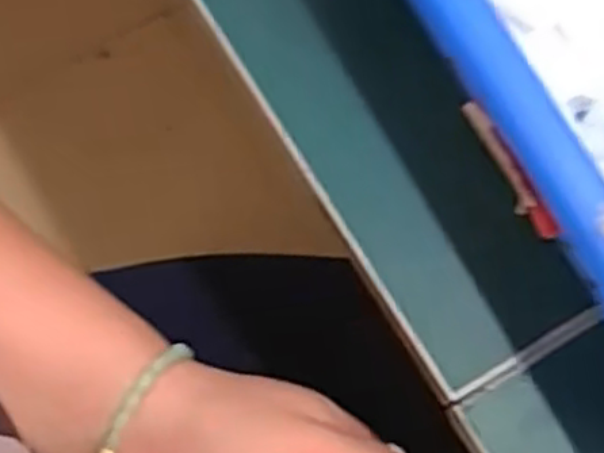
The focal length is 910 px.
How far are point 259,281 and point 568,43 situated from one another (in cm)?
27.8

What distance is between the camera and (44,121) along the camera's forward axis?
1.075 m

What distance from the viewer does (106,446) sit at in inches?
12.36

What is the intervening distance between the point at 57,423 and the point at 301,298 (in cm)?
18.7

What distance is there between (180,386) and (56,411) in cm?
4.5

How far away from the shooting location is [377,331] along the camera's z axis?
0.473m

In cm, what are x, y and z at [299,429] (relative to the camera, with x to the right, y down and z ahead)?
(-0.1, 6.9, 30.6)

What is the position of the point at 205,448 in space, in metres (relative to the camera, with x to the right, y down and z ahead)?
(-0.033, 0.076, 0.307)

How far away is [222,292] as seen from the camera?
490 millimetres

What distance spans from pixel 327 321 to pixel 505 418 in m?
0.232

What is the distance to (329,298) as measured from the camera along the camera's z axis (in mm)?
482

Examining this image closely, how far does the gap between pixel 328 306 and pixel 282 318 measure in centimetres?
2.5

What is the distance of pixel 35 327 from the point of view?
0.325 metres

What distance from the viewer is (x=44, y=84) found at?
3.586ft

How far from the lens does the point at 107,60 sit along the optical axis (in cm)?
108.3

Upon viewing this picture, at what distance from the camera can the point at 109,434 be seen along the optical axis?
0.315 metres

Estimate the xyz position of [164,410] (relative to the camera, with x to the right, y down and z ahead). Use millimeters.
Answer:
(-47, 64, 312)
